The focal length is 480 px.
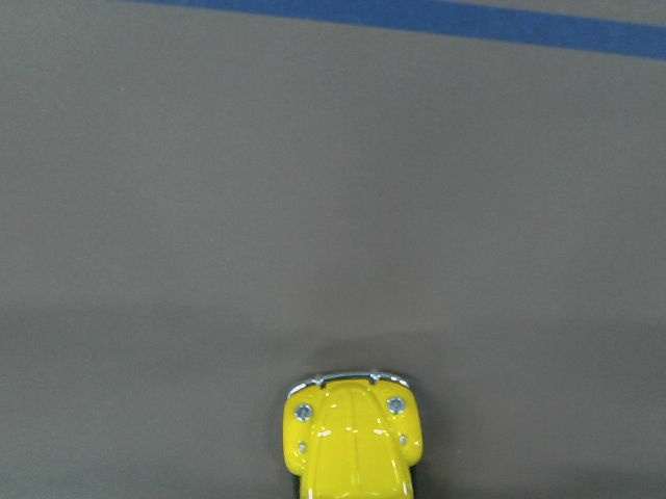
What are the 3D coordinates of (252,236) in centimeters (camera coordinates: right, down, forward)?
(-2.8, -0.5, 16.7)

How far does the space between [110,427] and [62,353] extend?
0.03m

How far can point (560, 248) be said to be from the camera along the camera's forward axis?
0.571 feet

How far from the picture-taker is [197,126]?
0.16m

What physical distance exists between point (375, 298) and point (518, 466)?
9.4 centimetres

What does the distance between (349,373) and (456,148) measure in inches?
3.50

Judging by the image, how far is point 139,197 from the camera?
0.16m

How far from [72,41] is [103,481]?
6.29 inches

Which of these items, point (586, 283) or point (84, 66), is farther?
point (586, 283)

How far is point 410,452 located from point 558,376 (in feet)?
0.23

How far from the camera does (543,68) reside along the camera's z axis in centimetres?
15.9

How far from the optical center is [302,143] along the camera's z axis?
0.16 m

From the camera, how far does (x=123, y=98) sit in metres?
0.15

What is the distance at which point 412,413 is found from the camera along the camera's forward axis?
0.16 metres

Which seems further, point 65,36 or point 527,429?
point 527,429

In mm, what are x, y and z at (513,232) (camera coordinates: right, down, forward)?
(64, -7, 172)

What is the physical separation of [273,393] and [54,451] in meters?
0.09

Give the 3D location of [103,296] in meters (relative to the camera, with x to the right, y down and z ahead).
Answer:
(-0.081, 0.016, 0.169)

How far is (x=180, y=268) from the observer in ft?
0.55

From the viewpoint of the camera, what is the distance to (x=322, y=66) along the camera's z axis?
155 mm
